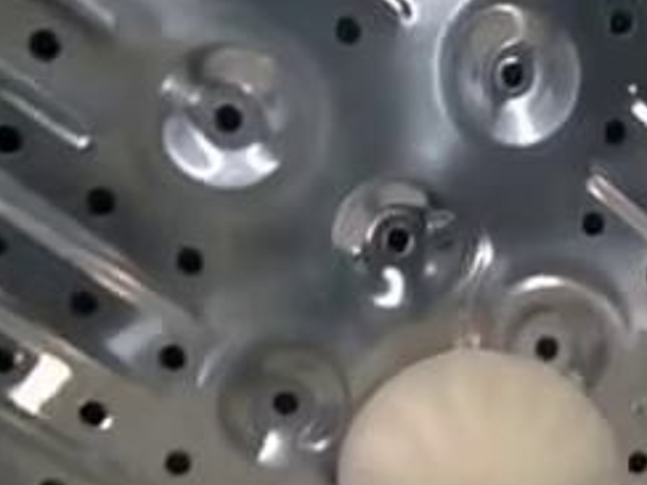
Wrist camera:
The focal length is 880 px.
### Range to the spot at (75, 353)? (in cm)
21.7 centimeters

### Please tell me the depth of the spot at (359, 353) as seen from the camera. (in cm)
22.1 centimeters

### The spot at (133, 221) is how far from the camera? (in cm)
21.5 centimeters

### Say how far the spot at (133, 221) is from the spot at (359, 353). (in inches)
2.4 inches

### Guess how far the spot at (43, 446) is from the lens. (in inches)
8.6 inches

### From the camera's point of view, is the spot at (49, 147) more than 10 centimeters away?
yes

